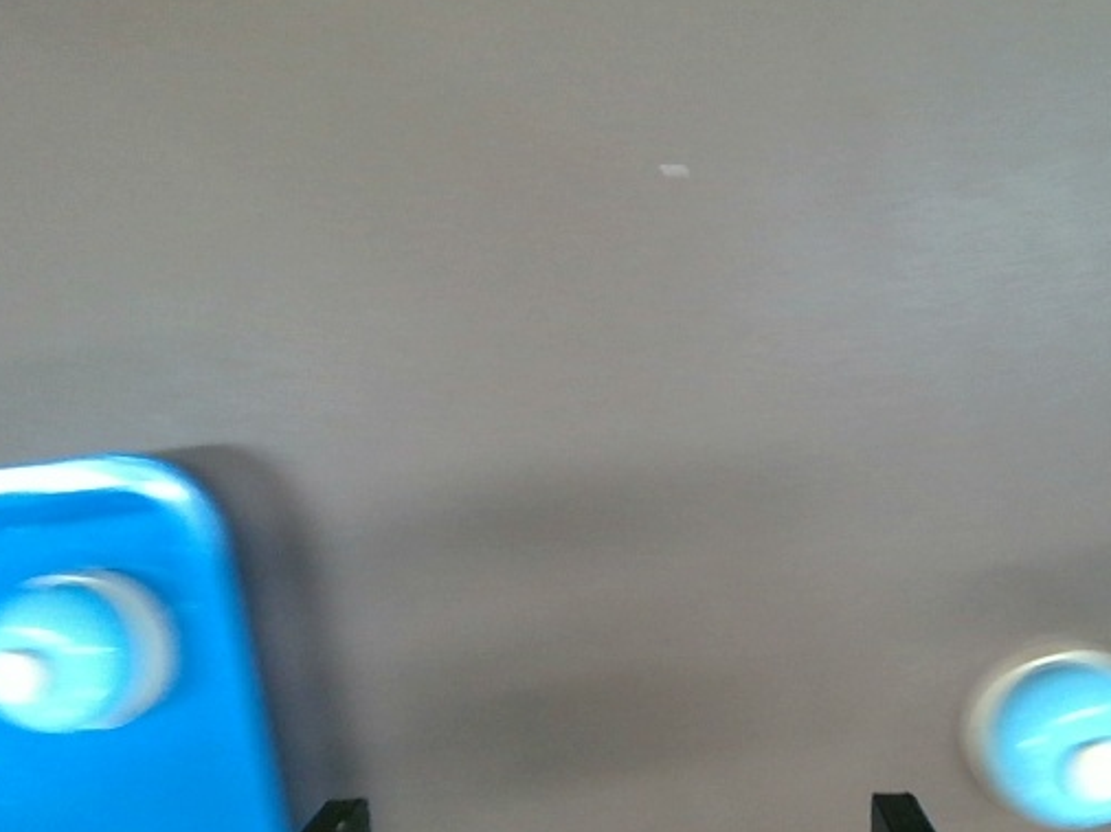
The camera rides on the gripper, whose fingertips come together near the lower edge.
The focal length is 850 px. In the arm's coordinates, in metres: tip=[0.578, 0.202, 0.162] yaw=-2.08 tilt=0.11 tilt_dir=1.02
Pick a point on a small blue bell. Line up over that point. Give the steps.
Small blue bell: at (1068, 736)
Where the gripper would land: (691, 609)
Gap right in the picture ≈ 0.131 m
Gap up in the picture ≈ -0.036 m
Picture right, in the arm's axes = (cos(yaw), sin(yaw)) = (cos(-2.08), sin(-2.08)) = (-0.487, -0.873)
Picture up, in the arm's axes = (-sin(yaw), cos(yaw)) = (0.873, -0.487)
Move = gap right × picture right + gap up × picture up = 0.131 × (-0.487, -0.873) + (-0.036) × (0.873, -0.487) = (-0.095, -0.097) m
New position = tip + move = (0.578, 0.202) + (-0.095, -0.097) = (0.483, 0.105) m
Length of the move = √((-0.095)² + (-0.097)²) = 0.136 m
Lined up to begin with (within 0.02 m)? 0.136 ≥ 0.02, so no
